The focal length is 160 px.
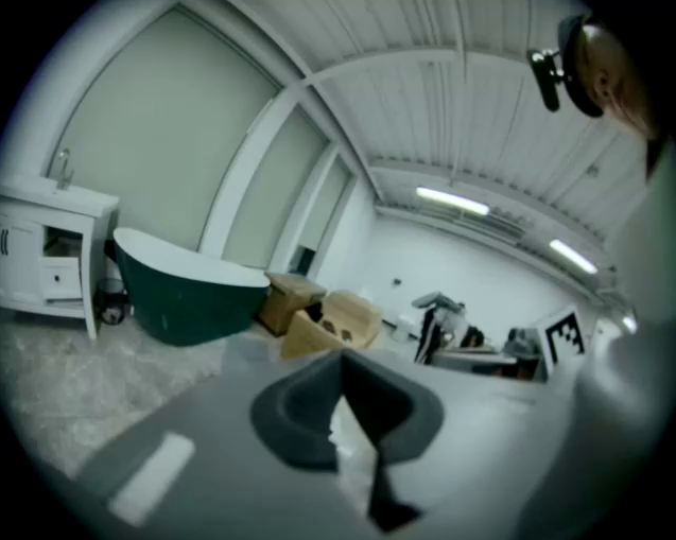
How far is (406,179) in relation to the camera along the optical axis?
256.7 centimetres

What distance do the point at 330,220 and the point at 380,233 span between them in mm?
1528

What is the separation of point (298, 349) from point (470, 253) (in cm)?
371.6

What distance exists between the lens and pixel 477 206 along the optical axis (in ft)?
5.799

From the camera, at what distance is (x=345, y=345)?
1.013 meters

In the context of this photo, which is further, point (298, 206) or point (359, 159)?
point (359, 159)

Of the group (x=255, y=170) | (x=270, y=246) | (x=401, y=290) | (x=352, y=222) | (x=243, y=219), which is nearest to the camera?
(x=255, y=170)

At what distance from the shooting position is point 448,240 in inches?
121.53

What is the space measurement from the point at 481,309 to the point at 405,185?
9.772 feet

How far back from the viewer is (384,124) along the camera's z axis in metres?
1.641

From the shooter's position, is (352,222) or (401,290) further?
(401,290)

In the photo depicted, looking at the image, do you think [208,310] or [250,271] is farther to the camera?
[250,271]

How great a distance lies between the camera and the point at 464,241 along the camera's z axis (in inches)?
115.37

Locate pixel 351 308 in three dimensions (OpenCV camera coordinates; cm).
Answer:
(13.0, 36.3, 148.8)

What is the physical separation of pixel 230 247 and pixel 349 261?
8.057ft

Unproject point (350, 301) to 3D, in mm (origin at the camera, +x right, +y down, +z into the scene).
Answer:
(124, 312, 1538)

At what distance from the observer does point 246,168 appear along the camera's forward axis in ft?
4.114

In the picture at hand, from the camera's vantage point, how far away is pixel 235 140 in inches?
44.13

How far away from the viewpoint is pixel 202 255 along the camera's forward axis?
1.170m

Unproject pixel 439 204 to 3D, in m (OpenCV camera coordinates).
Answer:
(2.066, -1.345, 2.794)

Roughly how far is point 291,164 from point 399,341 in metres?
3.406

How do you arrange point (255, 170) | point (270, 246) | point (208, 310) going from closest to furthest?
point (208, 310)
point (255, 170)
point (270, 246)

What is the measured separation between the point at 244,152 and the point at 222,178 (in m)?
0.326
